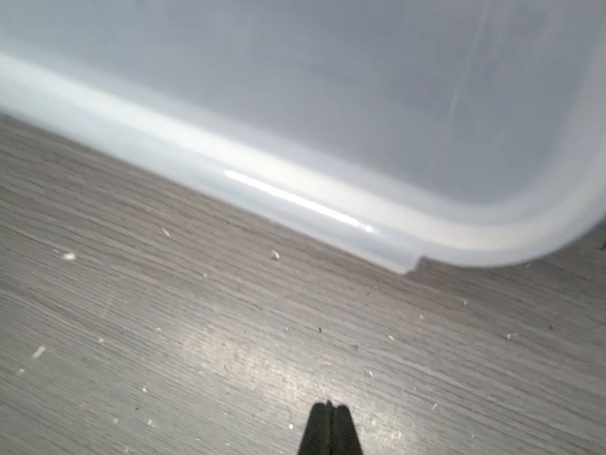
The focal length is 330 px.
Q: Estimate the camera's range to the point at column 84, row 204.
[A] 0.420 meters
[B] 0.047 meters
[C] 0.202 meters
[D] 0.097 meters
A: C
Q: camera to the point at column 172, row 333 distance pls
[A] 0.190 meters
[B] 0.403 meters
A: A
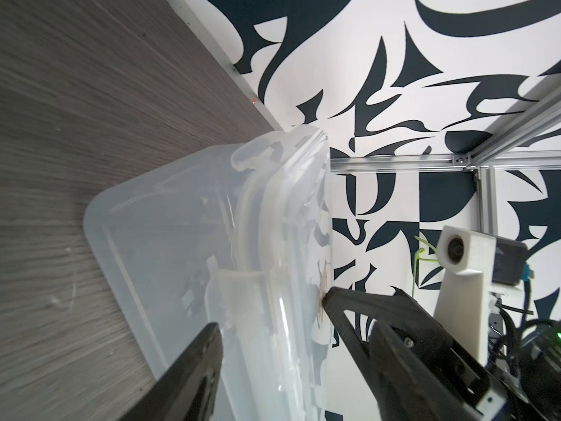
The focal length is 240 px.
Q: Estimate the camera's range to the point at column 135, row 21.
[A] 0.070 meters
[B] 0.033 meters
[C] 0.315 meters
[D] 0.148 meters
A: D
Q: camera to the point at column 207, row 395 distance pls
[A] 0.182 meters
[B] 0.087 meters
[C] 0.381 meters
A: B
